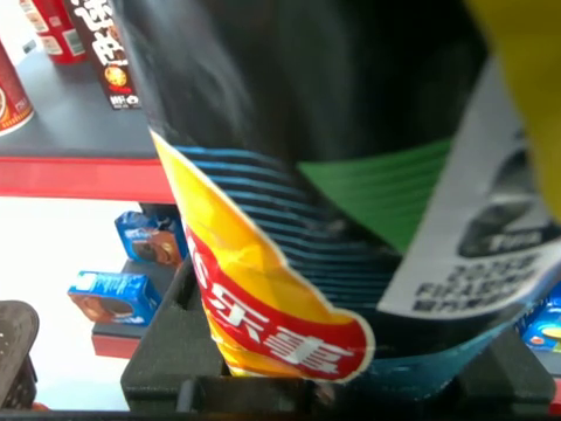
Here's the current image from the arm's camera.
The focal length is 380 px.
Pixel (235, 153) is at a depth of 4.0 cm.
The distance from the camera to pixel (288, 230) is 4.3 cm.
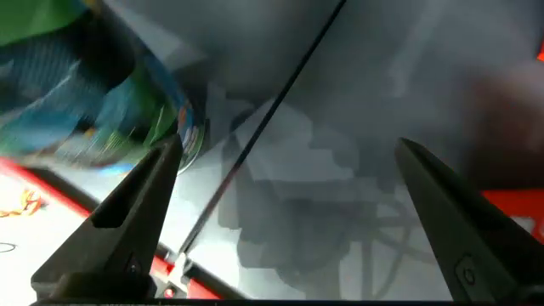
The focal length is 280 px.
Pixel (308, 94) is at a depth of 19.5 cm.
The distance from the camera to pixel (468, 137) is 19.0 cm.
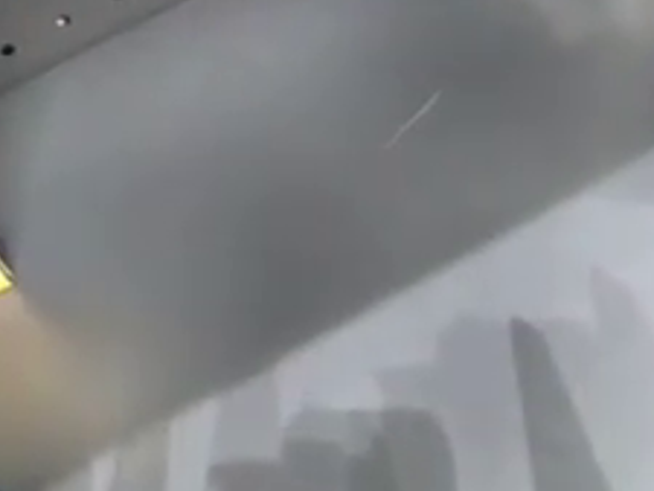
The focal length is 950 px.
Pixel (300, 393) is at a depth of 28.1 cm.
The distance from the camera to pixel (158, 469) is 27.4 cm.
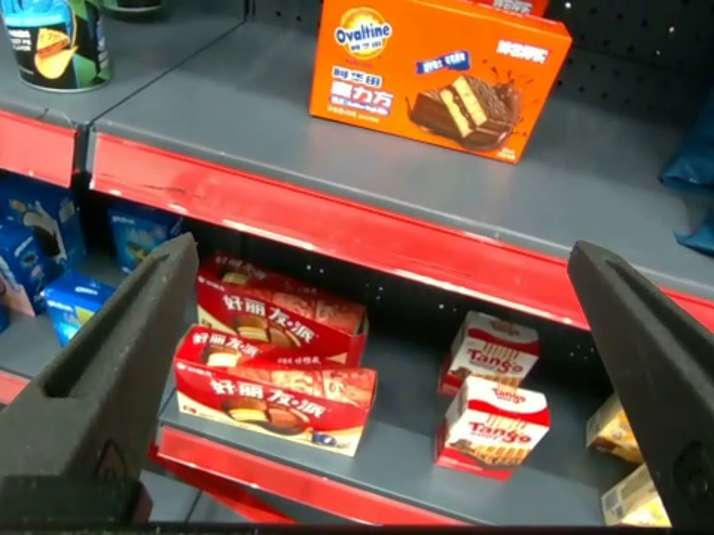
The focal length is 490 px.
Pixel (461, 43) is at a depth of 33.7 cm.
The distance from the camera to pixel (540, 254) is 31.5 cm.
